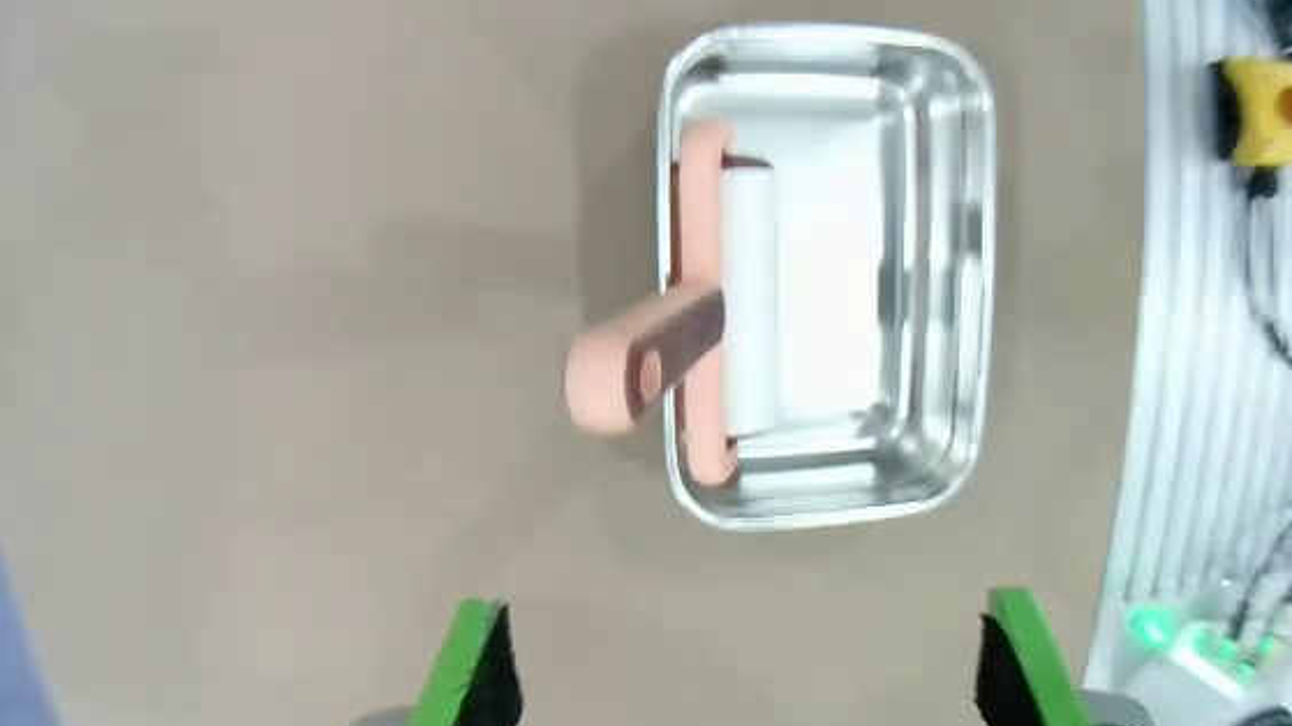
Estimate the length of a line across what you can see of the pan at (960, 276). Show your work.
Actual size: about 18.7 cm
Edges: (825, 24), (825, 526)
Apparent size = 526 - 24 = 502 px
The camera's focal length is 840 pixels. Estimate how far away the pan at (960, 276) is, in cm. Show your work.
Distance from the camera = focal length * actual size / apparent size = 840 * 18.7 / 502 = 31.3 cm
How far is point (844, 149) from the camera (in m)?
0.35
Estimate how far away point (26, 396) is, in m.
0.29
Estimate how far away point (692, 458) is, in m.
0.31
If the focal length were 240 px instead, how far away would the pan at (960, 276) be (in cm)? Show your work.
Distance from the camera = focal length * actual size / apparent size = 240 * 18.7 / 502 = 8.9 cm
